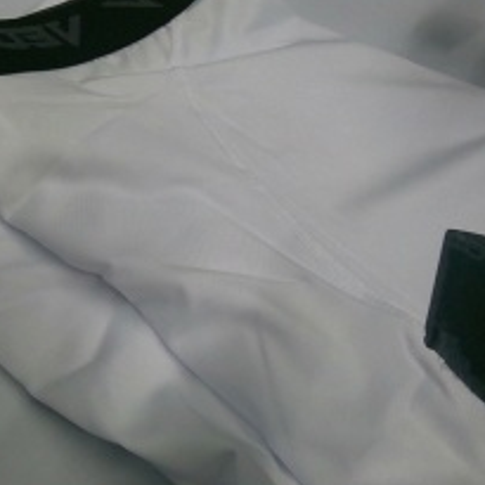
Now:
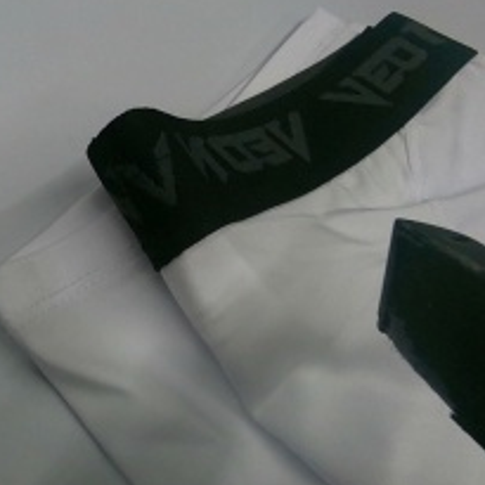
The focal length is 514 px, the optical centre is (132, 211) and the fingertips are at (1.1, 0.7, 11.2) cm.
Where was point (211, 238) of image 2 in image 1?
out of view
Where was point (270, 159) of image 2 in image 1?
[39, 44]
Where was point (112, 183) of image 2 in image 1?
out of view
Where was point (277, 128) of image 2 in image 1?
[56, 26]
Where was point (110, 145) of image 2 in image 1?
out of view
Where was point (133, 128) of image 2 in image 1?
out of view
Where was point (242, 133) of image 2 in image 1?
[19, 28]
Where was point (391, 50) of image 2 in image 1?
out of view
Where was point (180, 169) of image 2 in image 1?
out of view
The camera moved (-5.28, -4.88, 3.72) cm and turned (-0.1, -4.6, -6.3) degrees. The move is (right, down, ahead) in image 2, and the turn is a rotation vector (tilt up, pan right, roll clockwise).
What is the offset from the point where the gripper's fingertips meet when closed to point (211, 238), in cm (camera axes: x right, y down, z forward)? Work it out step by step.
Match in image 1: out of view, so can't triangulate
Estimated depth ≈ 11.8 cm
Right of the camera = (x - centre x) × depth / focal length = (211 - 132) × 11.8 / 514 = 1.8 cm
Down from the camera = (y - centre y) × depth / focal length = (238 - 211) × 11.8 / 514 = 0.6 cm
From the fingertips = (right, down, depth) - fingertips = (1.8, 0.6, 11.8) - (1.1, 0.7, 11.2) = (0.7, -0.1, 0.6) cm
Would the fingertips close on that exact spot? maybe
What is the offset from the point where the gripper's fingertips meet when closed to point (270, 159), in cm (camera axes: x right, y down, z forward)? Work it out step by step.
Match in image 1: (39, 44)
Lens distortion: small
Corrected for the turn = (39, 44) rotated by (0.1, 4.6, 6.3) degrees = (100, 38)
Disparity in x = 100 - 270 = -170 px
Pixels from centre = 100 - 132 = -32 px
Depth = (focal length × move right - pixels from centre × move ahead) / disparity = (514 × (-5.28) - (-32) × 3.72) / (-170) = (-2713.92 - (-119.04)) / (-170) = -2594.88 / (-170) = 15.3 cm
Right of the camera = (x - centre x) × depth / focal length = (270 - 132) × 15.3 / 514 = 4.1 cm
Down from the camera = (y - centre y) × depth / focal length = (159 - 211) × 15.3 / 514 = -1.5 cm
From the fingertips = (right, down, depth) - fingertips = (4.1, -1.5, 15.3) - (1.1, 0.7, 11.2) = (3.0, -2.2, 4.1) cm
Would the fingertips close on that exact spot? no
